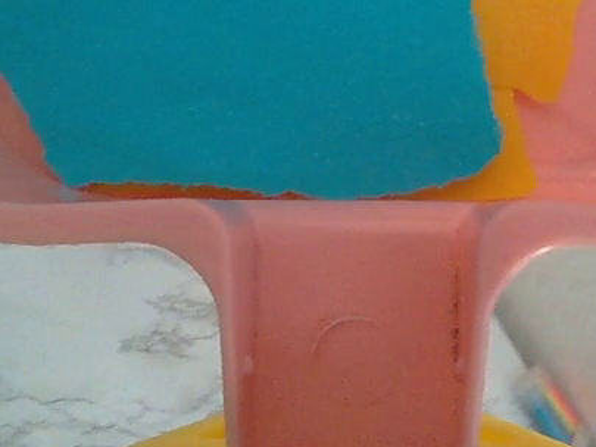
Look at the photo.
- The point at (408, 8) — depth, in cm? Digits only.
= 8.6
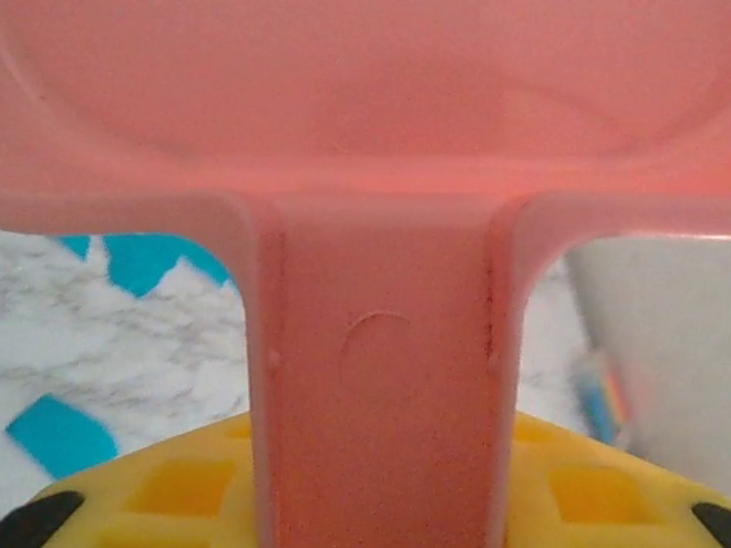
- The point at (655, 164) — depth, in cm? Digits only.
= 8.1
